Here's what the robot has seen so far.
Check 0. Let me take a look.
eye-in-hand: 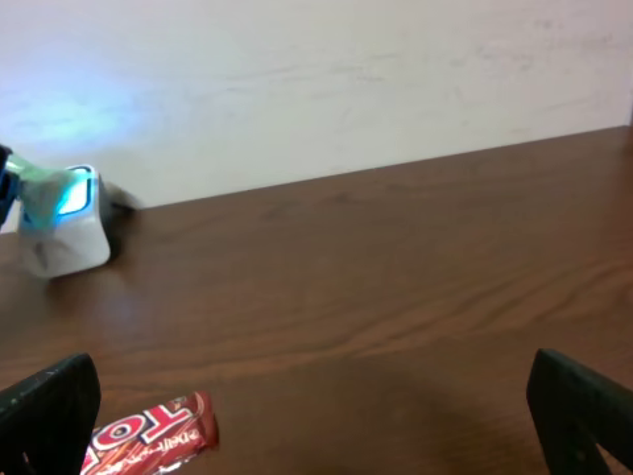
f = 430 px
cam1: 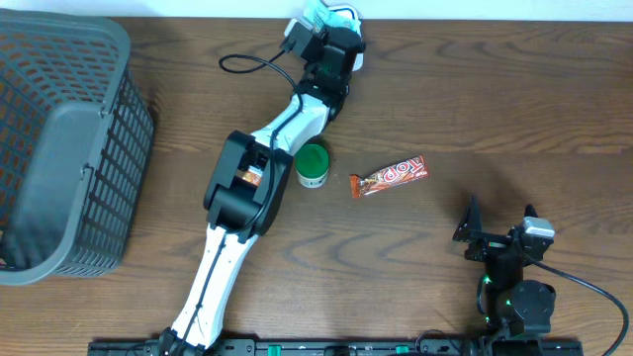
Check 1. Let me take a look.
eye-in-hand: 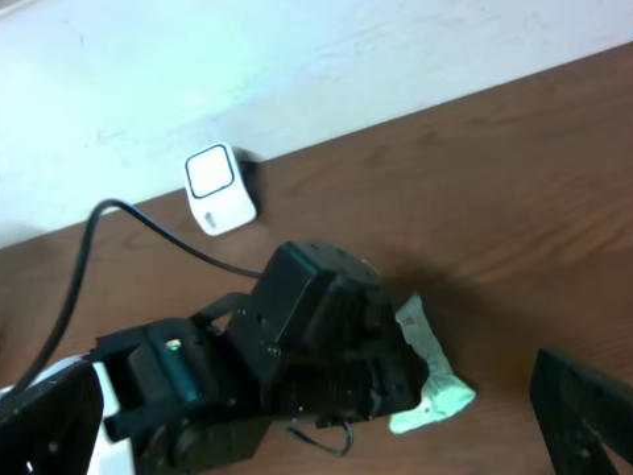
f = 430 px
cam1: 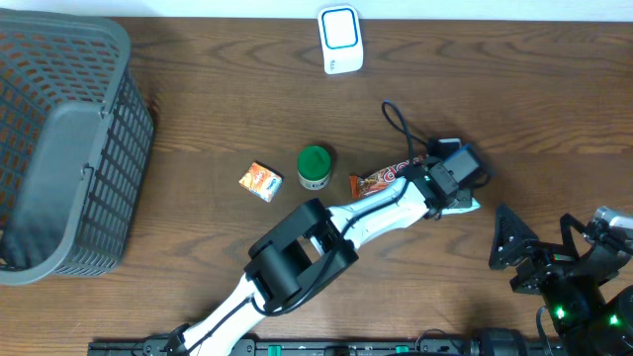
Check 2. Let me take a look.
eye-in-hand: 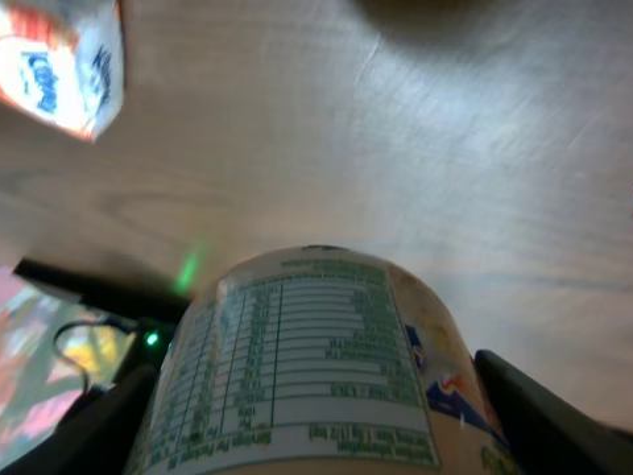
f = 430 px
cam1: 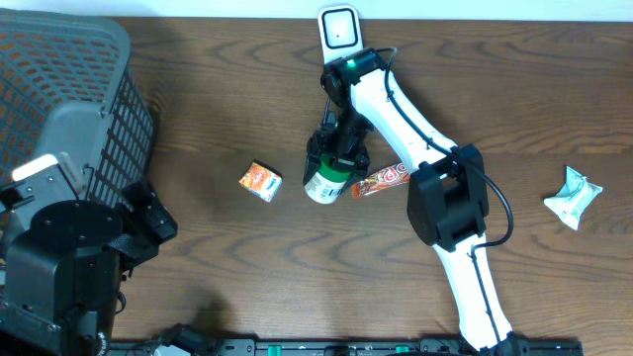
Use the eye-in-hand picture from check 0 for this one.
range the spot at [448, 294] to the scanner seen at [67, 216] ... 39.6 centimeters.
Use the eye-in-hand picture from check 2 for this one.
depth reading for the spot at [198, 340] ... 7.7 centimeters.
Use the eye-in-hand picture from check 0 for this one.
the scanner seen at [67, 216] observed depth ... 45.2 centimeters.
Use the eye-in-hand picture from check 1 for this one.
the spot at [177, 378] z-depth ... 21.3 centimeters.
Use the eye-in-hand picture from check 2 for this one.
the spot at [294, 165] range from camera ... 17.2 centimeters.
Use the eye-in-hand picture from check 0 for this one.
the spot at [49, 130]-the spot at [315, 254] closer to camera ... The spot at [315, 254].
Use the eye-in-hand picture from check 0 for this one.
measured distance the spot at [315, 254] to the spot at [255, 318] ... 10.7 centimeters.
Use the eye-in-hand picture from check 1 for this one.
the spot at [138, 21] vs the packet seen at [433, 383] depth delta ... 18.0 centimeters.
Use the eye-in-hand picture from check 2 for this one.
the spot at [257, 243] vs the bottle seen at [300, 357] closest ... The bottle seen at [300, 357].
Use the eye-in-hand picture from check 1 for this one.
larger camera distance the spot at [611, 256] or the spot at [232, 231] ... The spot at [232, 231].
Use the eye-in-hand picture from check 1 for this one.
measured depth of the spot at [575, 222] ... 48.5 centimeters.
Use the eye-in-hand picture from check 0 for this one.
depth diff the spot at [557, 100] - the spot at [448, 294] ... 23.4 centimeters.
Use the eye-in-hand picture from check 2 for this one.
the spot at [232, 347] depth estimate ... 7.0 centimeters.
